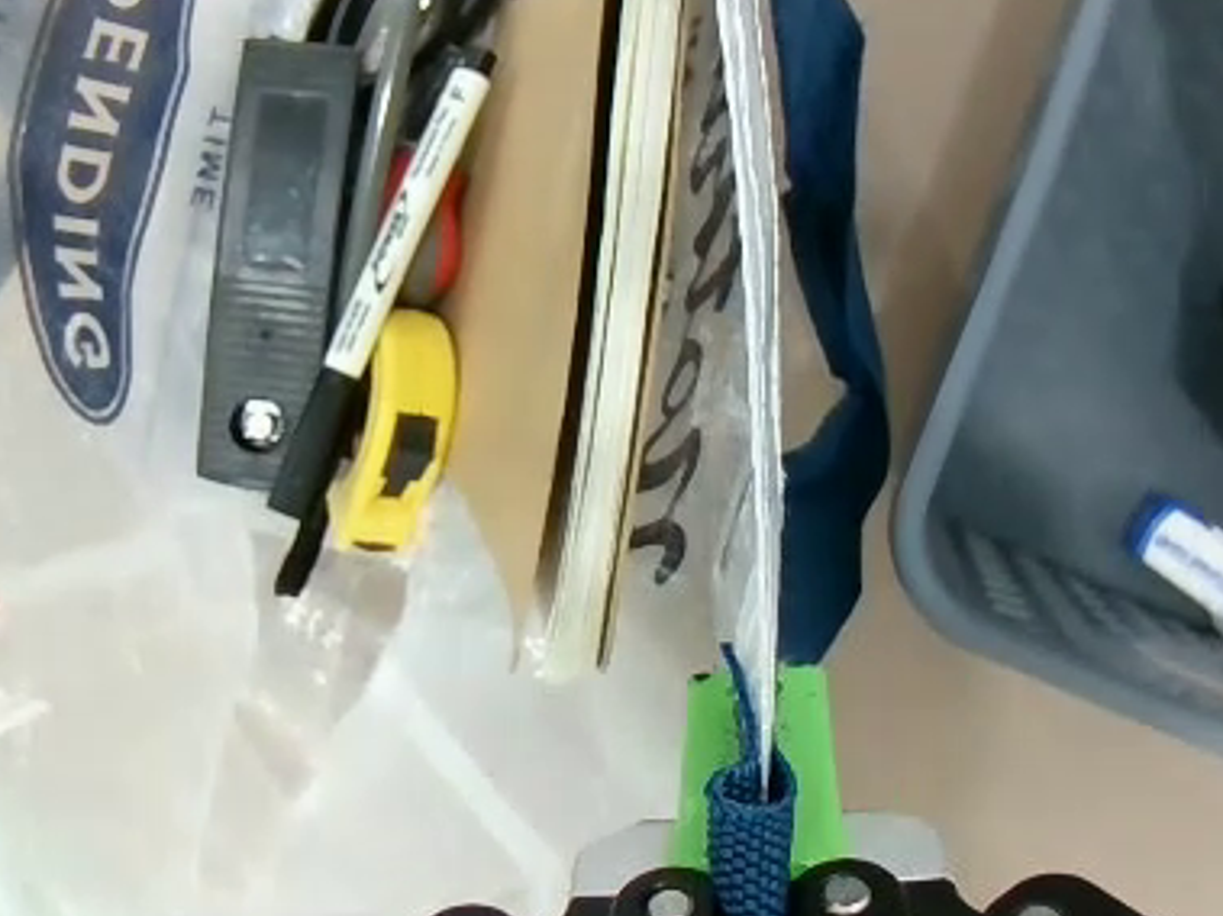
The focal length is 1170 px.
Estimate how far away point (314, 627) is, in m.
0.344
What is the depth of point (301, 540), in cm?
30.8
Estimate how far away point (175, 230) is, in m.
0.306
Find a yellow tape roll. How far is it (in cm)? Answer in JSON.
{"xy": [411, 424], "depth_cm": 29.3}
